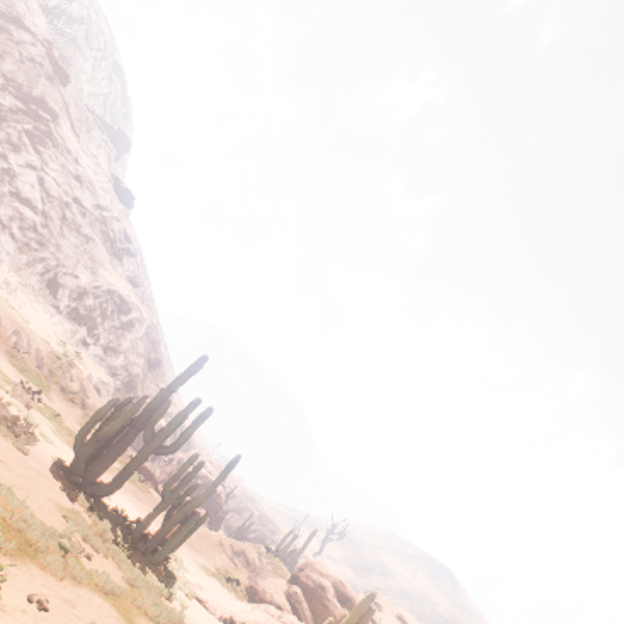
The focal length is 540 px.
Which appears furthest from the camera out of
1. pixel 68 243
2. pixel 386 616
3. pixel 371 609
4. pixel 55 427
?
pixel 68 243

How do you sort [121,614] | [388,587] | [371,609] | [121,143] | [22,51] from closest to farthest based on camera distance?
[121,614] < [371,609] < [22,51] < [121,143] < [388,587]

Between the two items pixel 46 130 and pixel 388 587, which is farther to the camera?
pixel 388 587

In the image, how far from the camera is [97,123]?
68241mm

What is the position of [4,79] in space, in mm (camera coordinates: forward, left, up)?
(49433, 26829, 20752)

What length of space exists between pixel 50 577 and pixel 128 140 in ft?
230

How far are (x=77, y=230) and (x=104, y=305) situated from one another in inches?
307

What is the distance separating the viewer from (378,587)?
7531 cm

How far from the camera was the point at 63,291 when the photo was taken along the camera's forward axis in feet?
151

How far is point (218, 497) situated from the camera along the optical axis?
48093mm

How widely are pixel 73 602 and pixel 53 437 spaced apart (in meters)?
14.0

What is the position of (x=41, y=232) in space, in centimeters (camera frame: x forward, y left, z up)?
(4615, 2173, 673)

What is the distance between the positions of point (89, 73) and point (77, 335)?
156 feet

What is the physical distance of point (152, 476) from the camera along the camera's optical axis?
102 feet

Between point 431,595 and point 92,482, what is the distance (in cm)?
7390

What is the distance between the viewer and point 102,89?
7943cm

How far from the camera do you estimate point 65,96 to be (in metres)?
58.7

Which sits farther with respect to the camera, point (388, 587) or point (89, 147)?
point (388, 587)

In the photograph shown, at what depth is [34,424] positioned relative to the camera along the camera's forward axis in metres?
21.0

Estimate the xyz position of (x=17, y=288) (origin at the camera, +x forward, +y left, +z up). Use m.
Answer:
(41.00, 20.82, 1.92)

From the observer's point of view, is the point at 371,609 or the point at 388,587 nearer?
the point at 371,609

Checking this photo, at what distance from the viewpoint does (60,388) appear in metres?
30.2

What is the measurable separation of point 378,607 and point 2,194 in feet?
128
